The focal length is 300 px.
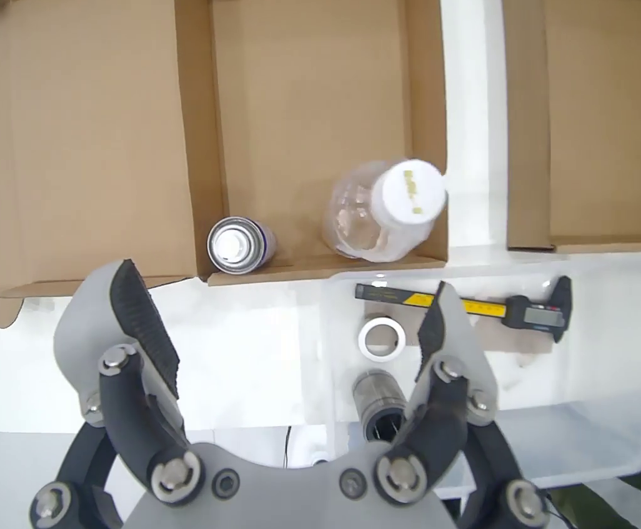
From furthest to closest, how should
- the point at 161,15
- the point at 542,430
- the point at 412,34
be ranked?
the point at 542,430, the point at 412,34, the point at 161,15

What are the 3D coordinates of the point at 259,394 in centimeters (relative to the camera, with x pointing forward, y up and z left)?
(33.3, -14.9, 7.0)

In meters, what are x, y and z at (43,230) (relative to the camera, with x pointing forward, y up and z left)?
(0.272, 0.035, 0.278)

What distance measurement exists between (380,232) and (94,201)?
26.3 centimetres

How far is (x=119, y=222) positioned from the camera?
0.844 ft

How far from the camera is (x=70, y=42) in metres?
0.252

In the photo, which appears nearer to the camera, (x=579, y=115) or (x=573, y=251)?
(x=573, y=251)

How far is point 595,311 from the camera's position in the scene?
1.129 feet

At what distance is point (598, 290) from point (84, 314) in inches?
18.39

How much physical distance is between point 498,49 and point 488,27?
2.5cm

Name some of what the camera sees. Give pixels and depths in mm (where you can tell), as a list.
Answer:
- white ring (382,339)
- clear tray (609,416)
- metal sleeve (380,398): 280 mm
- clear bottle (384,208)
- small spray can (237,244): 216 mm

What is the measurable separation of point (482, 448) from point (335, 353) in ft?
0.857

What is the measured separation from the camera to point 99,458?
0.236ft

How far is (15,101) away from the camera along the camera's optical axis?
0.885 feet

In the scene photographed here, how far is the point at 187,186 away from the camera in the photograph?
0.813ft

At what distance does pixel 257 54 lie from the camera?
0.991 feet

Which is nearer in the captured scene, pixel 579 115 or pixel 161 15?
pixel 161 15

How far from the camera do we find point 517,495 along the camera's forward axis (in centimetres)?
6.7
